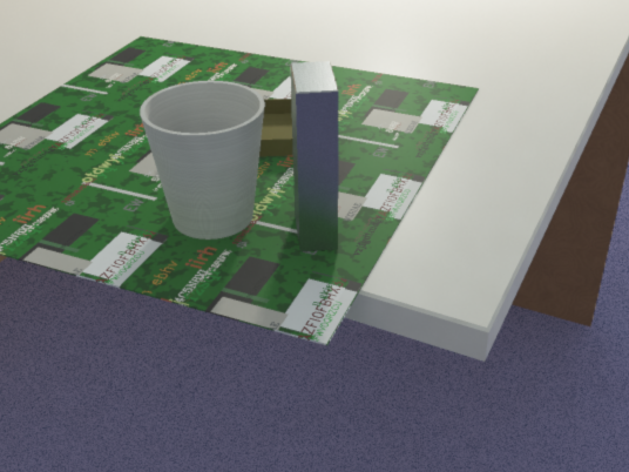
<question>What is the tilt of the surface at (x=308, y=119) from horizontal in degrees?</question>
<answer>90</answer>
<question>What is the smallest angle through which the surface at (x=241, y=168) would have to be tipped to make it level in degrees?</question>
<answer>82</answer>
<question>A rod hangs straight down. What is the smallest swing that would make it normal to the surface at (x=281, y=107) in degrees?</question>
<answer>88</answer>
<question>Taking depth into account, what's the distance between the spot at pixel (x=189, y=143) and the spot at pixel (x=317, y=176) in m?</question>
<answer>0.088</answer>
